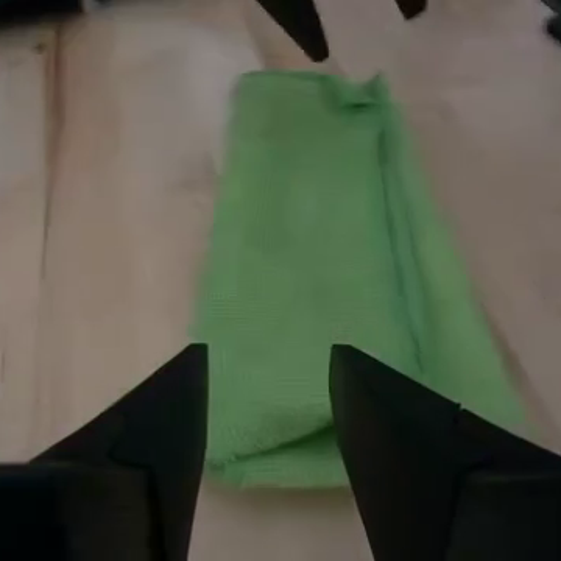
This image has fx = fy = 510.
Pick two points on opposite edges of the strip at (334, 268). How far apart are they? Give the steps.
Real size: about 11.7 cm
Edge pixels: (197, 311), (445, 234)
Apparent size = sqrt((445 - 197)^2 + (311 - 234)^2) = 260 px
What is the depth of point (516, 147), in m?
0.263
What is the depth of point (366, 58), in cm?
32.7
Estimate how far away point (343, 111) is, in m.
0.281
